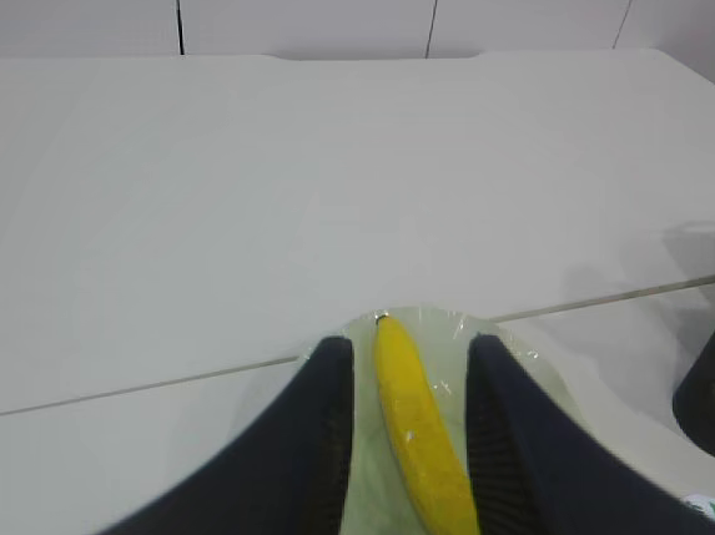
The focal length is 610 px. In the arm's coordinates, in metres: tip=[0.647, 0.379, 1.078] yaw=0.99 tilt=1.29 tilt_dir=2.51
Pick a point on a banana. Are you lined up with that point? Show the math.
Banana: pixel (437, 481)
Where the gripper would land, going straight down: below the picture
Offset right in the picture ≈ 0.063 m
Offset up in the picture ≈ 0.141 m
Picture right, in the arm's axes = (cos(yaw), sin(yaw)) = (cos(0.99), sin(0.99)) = (0.549, 0.836)
Picture up, in the arm's axes = (-sin(yaw), cos(yaw)) = (-0.836, 0.549)
Move = offset right · picture right + offset up · picture up = 0.063 · (0.549, 0.836) + 0.141 · (-0.836, 0.549) = (-0.083, 0.130) m
New position = tip + move = (0.647, 0.379) + (-0.083, 0.130) = (0.564, 0.509) m
Distance to move = √((-0.083)² + 0.130²) = 0.154 m
Lined up (within 0.02 m)? 0.154 ≥ 0.02, so no
